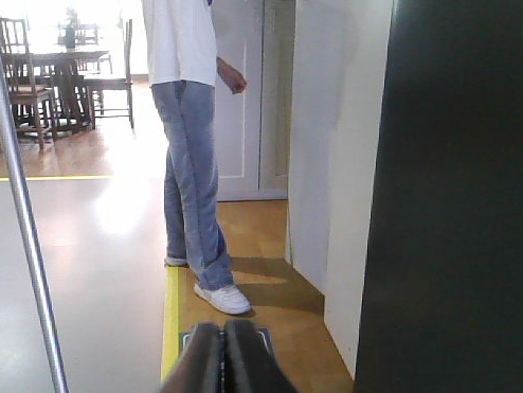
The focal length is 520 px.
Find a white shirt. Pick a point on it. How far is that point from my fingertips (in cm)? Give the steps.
Where the fingertips would meet: at (222, 345), depth ≈ 12.0 cm
White shirt: at (177, 15), depth ≈ 168.6 cm
Forward = object depth - fingertip depth = 168.6 - 12.0 = 156.6 cm
Right of the fingertips ≈ -14.2 cm
Down from the fingertips ≈ -67.1 cm
Distance = sqrt(forward^2 + right^2 + down^2) = sqrt(156.6^2 + (-14.2)^2 + (-67.1)^2) = 171.0 cm
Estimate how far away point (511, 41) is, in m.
0.701
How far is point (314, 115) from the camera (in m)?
1.773
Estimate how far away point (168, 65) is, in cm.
173.8
